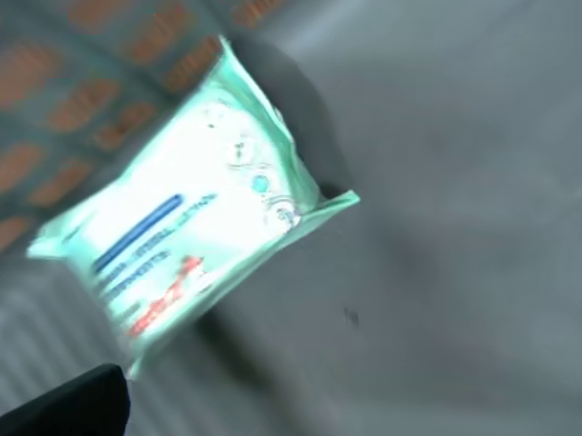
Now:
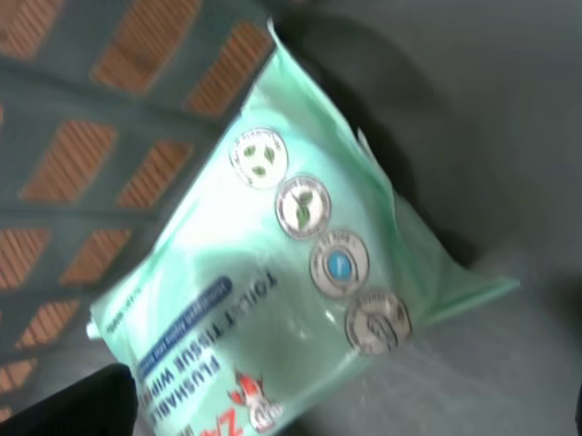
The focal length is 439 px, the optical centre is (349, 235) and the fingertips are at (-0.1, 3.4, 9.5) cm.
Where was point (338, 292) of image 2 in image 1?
[259, 198]
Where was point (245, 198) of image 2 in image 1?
[200, 142]
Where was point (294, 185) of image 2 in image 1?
[234, 137]
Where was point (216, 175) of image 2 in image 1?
[178, 127]
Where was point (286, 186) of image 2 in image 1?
[229, 137]
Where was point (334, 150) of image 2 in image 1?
[261, 118]
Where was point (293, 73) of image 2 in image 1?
[238, 71]
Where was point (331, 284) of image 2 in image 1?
[254, 194]
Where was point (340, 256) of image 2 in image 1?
[260, 178]
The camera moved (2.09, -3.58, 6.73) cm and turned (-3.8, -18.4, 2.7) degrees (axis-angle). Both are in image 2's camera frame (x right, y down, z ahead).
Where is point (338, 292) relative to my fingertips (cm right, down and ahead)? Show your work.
Match in image 1: (259, 198)
Lens distortion: small
Corrected for the turn = (259, 198) rotated by (3.8, 18.4, -2.7) degrees = (399, 170)
Shift in y = 170 - 292 = -122 px
Pixels from centre = 170 - 235 = -65 px
Depth = (focal length · move down - pixels from centre · move ahead) / shift = (439 · (-3.58) - (-65) · 6.73) / (-122) = (-1571.62 - (-437.45)) / (-122) = -1134.17 / (-122) = 9.3 cm
Right of the camera = (x - centre x) · depth / focal length = (338 - 349) · 9.3 / 439 = -0.2 cm
Down from the camera = (y - centre y) · depth / focal length = (292 - 235) · 9.3 / 439 = 1.2 cm
Offset = (right, down, depth) - fingertips = (-0.2, 1.2, 9.3) - (-0.1, 3.4, 9.5) = (-0.1, -2.2, -0.2) cm
Between the fingers? no
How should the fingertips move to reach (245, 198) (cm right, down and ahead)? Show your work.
Match in image 1: (200, 142)
Lens distortion: small
Corrected for the turn = (200, 142) rotated by (3.8, 18.4, -2.7) degrees = (341, 121)
Shift in x = 341 - 245 = 96 px
Pixels from centre = 341 - 349 = -8 px
Depth = (focal length · move right - pixels from centre · move ahead) / shift = (439 · 2.09 - (-8) · 6.73) / 96 = (917.51 - (-53.84)) / 96 = 971.35 / 96 = 10.1 cm
Right of the camera = (x - centre x) · depth / focal length = (245 - 349) · 10.1 / 439 = -2.4 cm
Down from the camera = (y - centre y) · depth / focal length = (198 - 235) · 10.1 / 439 = -0.9 cm
Offset = (right, down, depth) - fingertips = (-2.4, -0.9, 10.1) - (-0.1, 3.4, 9.5) = (-2.3, -4.3, 0.6) cm
Between the fingers? no
